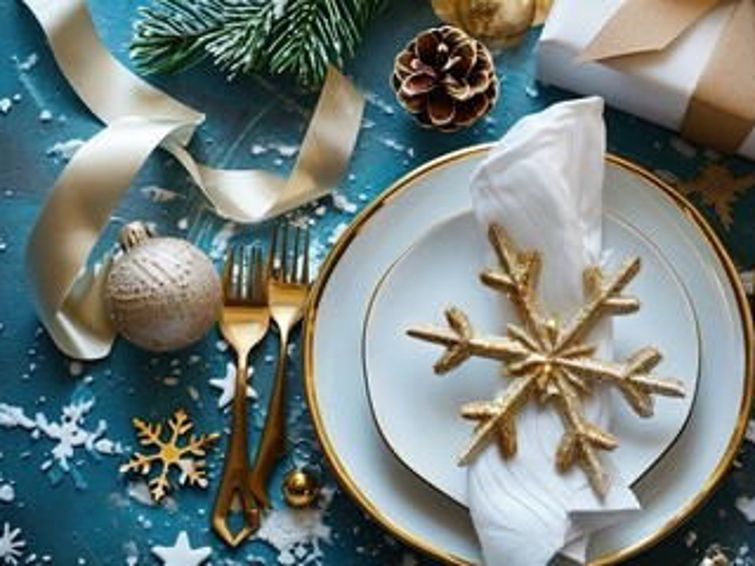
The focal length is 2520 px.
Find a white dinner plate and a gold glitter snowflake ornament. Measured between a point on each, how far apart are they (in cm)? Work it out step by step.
White dinner plate: at (458, 284), depth ≈ 150.0 cm
Gold glitter snowflake ornament: at (548, 362), depth ≈ 144.6 cm
Gap across the image ≈ 6.9 cm
Depth gap = 150.0 − 144.6 = 5.4 cm
Distance = √(gap across the image² + depth gap²) = √(6.9² + 5.4²) = 8.8 cm
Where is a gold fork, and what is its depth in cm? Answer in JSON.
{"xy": [241, 338], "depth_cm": 150.3}
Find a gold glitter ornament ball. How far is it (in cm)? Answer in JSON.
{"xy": [161, 291], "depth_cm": 145.7}
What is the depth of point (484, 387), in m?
1.49
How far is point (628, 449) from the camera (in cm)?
147.5
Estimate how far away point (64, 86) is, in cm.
154.7
